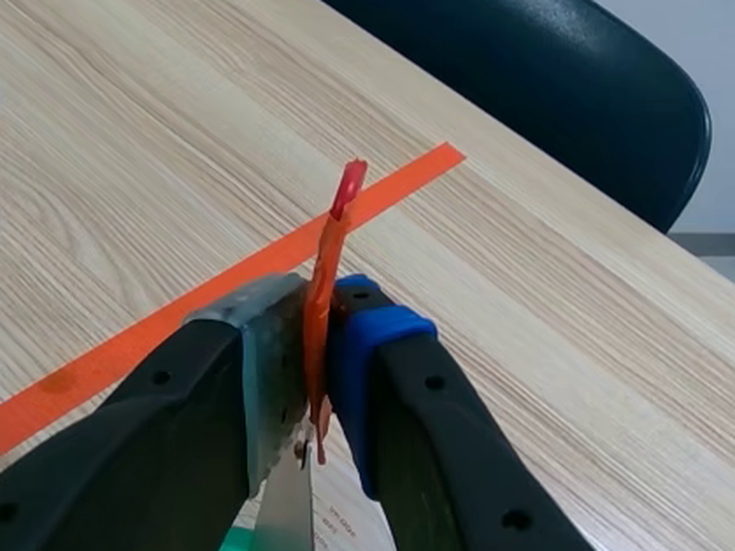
Prompt: Is it the point at x=234, y=437 or the point at x=153, y=422 that's farther from the camera? Return JSON.
Response: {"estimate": "point at x=234, y=437"}

Prompt: Is it the point at x=249, y=450 or the point at x=23, y=18 that's farther from the camera? Return JSON.
Response: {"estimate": "point at x=23, y=18"}

Prompt: Is it the point at x=76, y=50 or the point at x=356, y=393 that's farther from the camera? Return JSON.
Response: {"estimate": "point at x=76, y=50"}

Prompt: How far away from the viewer does the point at x=497, y=365 sit (cm)? Return JSON.
Response: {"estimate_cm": 36.1}

Prompt: Measure the point at x=234, y=437 to the point at x=76, y=50, straight line. Use cm. Return JSON.
Response: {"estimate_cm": 41.7}

